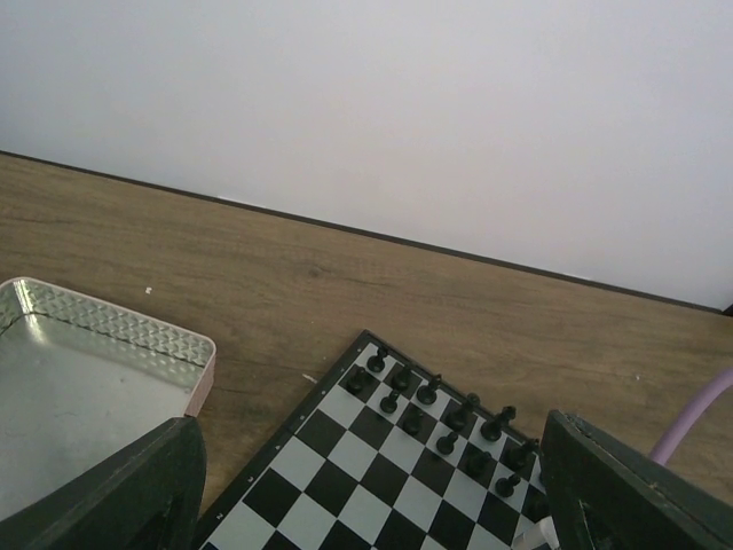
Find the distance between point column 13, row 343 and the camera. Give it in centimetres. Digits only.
36.0
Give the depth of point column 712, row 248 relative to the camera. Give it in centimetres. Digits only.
70.5
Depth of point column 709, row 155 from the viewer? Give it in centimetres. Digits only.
59.0
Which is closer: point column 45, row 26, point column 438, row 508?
point column 438, row 508
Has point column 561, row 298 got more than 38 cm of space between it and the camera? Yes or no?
Yes.
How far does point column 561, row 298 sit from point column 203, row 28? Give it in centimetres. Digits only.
56.5
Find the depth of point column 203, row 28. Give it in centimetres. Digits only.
45.9
